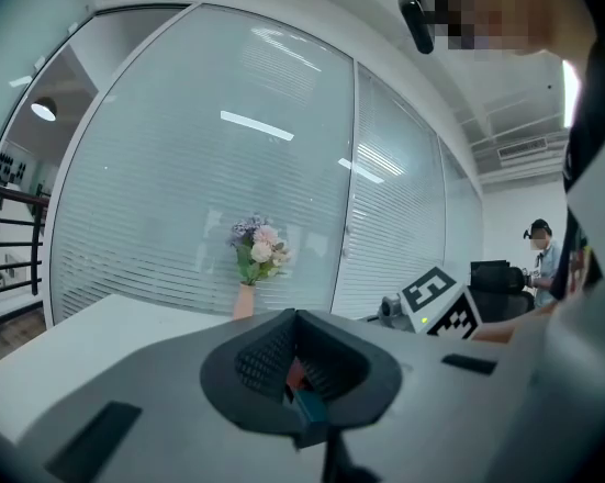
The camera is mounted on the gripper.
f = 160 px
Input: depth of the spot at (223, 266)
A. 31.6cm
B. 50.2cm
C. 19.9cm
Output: B
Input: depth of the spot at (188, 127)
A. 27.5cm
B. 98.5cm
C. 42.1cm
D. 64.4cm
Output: C
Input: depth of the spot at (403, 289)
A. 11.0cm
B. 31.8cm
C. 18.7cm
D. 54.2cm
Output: C
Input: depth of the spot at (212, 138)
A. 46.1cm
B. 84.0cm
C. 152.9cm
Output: A
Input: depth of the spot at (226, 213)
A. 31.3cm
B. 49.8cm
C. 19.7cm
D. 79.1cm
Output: B
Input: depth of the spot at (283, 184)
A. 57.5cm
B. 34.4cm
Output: A
